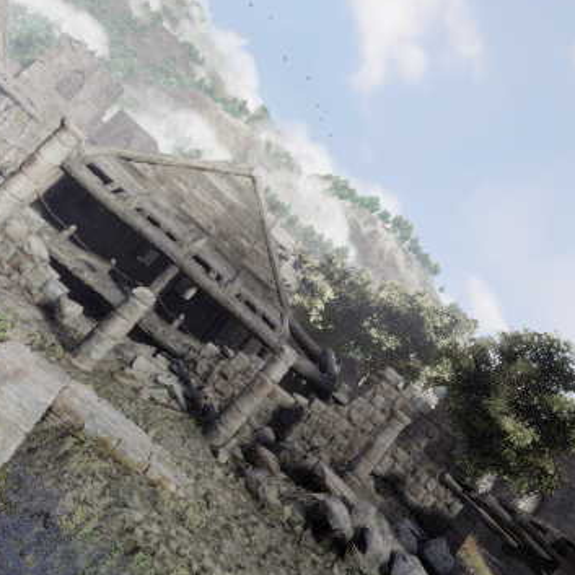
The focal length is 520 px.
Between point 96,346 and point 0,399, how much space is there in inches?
185

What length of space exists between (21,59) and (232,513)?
53.9 meters

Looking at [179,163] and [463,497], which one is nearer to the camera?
[463,497]

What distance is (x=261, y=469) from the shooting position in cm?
1148

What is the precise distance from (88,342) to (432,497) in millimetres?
11620

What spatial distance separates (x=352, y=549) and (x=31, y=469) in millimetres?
6171

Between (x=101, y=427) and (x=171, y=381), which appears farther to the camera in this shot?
(x=171, y=381)

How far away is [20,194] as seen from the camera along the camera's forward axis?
11.3m

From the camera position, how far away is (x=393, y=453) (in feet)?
53.2

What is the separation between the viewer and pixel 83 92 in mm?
45171

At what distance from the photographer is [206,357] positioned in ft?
49.5

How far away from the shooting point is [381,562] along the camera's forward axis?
35.5 ft

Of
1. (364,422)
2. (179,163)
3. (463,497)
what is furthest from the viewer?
(179,163)

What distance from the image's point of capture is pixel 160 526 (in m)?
7.99

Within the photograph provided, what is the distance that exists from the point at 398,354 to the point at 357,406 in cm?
1468

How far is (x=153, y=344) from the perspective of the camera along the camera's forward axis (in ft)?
60.2

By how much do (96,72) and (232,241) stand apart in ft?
111

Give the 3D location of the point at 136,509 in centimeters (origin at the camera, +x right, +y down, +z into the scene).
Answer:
(-224, 331, 801)

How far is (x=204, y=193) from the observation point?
19.3 metres

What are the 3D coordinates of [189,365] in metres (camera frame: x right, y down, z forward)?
(-2.67, 2.17, 14.77)

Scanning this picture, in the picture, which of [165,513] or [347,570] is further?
[347,570]

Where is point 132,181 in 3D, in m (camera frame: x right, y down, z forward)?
(-5.26, -3.66, 18.28)

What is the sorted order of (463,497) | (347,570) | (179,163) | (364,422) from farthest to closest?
(179,163), (364,422), (463,497), (347,570)
